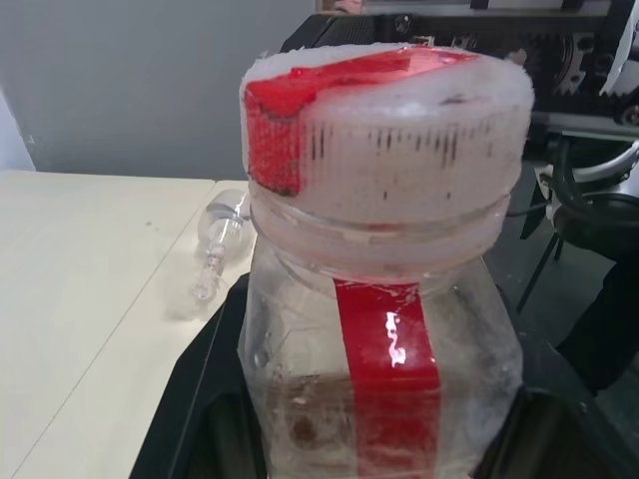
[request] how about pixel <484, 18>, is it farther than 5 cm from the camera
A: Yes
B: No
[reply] A
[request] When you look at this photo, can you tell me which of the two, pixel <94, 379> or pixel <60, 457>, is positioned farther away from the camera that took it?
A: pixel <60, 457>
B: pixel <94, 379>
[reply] B
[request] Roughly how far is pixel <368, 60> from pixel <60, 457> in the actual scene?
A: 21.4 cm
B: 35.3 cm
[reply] B
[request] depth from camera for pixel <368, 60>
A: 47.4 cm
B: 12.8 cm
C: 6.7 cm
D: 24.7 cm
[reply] C
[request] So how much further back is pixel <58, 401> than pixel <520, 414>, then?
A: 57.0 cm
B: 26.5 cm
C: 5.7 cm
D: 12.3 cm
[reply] B
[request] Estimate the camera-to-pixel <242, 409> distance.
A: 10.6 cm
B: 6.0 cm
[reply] B
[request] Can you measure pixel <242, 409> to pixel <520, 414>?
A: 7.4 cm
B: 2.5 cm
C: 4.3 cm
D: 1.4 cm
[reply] C
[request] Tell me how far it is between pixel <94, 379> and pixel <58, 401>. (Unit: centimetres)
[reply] 3.0 cm
